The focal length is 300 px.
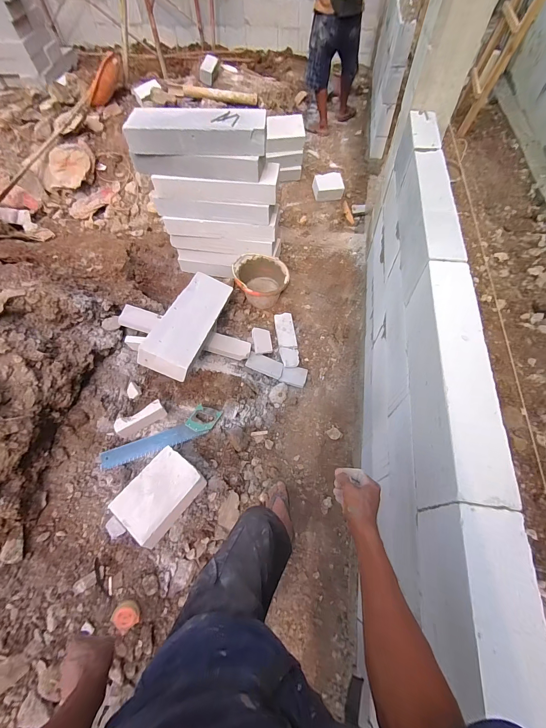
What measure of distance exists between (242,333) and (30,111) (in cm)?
203.9

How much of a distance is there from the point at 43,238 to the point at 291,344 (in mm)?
1583

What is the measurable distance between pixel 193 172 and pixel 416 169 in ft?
2.980

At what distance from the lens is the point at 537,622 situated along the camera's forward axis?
420 mm

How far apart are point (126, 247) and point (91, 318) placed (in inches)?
27.30

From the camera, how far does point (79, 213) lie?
1.949 m

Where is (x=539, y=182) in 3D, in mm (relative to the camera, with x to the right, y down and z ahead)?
(1801, -1222, 2027)

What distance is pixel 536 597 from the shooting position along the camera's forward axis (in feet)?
1.413

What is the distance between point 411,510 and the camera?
0.692m

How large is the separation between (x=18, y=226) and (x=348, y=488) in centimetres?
227.9

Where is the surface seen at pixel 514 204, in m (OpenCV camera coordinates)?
(1.578, -1.040, 1.962)

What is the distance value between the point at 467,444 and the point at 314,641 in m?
0.936

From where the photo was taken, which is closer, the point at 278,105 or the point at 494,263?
the point at 494,263

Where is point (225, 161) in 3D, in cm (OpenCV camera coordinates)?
(-20.2, -86.8, 128.5)

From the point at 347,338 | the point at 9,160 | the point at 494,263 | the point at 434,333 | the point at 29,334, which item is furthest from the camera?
the point at 9,160

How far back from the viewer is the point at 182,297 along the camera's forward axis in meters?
1.325

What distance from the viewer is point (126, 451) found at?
3.948ft

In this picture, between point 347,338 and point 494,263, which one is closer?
point 347,338

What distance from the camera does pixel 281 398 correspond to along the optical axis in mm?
1418

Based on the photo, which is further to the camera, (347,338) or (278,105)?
(278,105)

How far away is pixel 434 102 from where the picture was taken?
1135mm

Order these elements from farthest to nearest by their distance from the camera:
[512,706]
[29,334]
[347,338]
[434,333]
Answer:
[347,338], [29,334], [434,333], [512,706]

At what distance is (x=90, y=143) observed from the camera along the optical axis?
198.9 cm
